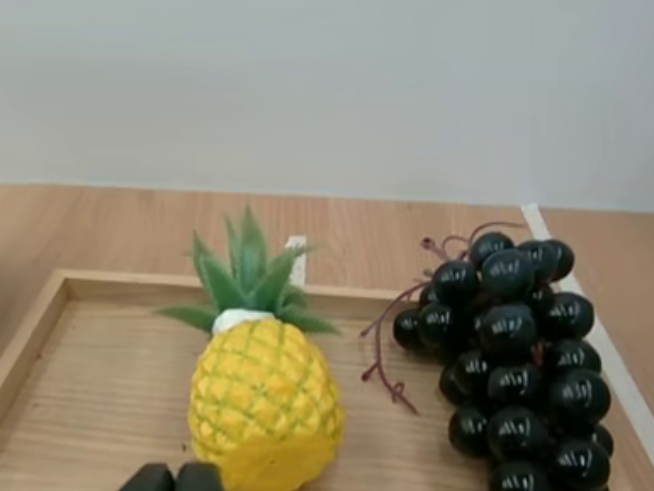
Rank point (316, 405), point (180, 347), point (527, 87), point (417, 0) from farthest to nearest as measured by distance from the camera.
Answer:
point (527, 87) → point (417, 0) → point (180, 347) → point (316, 405)

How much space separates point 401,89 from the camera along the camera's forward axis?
45.0cm

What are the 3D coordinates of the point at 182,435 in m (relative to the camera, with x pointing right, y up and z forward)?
(-0.061, -0.081, 0.270)

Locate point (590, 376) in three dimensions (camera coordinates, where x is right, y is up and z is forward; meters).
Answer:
(0.095, -0.048, 0.247)

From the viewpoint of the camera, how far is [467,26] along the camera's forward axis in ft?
1.414

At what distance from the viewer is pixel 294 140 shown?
0.466m

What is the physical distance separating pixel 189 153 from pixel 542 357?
293 millimetres

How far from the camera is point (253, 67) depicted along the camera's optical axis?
441 mm

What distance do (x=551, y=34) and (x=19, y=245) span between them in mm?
358

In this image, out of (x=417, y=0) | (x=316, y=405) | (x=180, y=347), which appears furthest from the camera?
(x=417, y=0)

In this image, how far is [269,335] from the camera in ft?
0.799

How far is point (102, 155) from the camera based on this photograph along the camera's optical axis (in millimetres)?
470

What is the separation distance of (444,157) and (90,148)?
0.250 metres

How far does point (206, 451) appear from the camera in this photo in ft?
0.729

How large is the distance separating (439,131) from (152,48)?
0.651 ft

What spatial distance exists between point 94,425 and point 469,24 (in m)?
0.325

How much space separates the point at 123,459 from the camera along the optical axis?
256mm

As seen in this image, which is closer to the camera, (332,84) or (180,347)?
(180,347)

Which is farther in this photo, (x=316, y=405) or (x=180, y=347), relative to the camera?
(x=180, y=347)

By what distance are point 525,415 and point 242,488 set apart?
10.5 centimetres

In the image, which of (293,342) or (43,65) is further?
(43,65)

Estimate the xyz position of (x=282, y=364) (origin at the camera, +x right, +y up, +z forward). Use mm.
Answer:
(-16, -42, 229)

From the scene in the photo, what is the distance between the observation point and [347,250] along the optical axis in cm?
42.7
